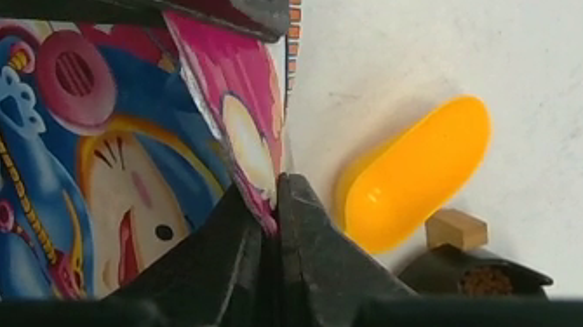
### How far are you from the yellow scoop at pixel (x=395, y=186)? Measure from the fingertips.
The yellow scoop at pixel (x=395, y=186) is 0.300 metres away.

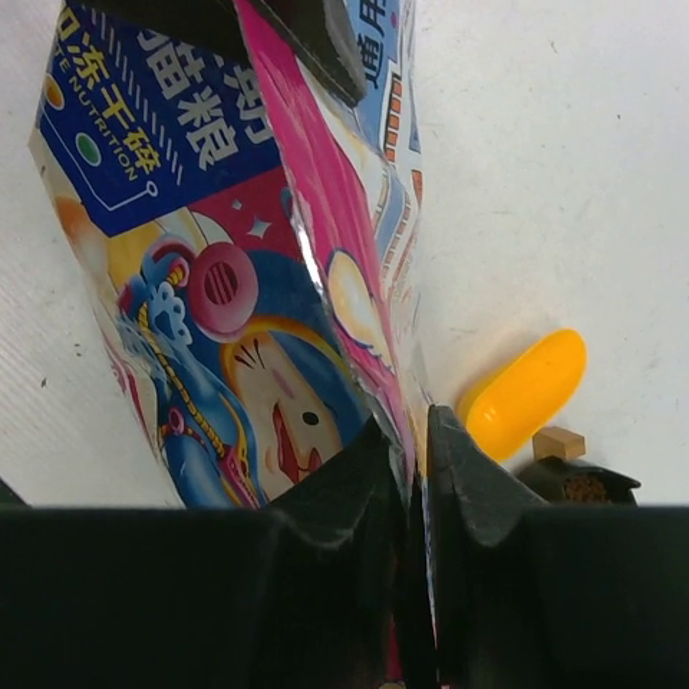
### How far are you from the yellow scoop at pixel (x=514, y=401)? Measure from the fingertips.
The yellow scoop at pixel (x=514, y=401) is 0.286 metres away.

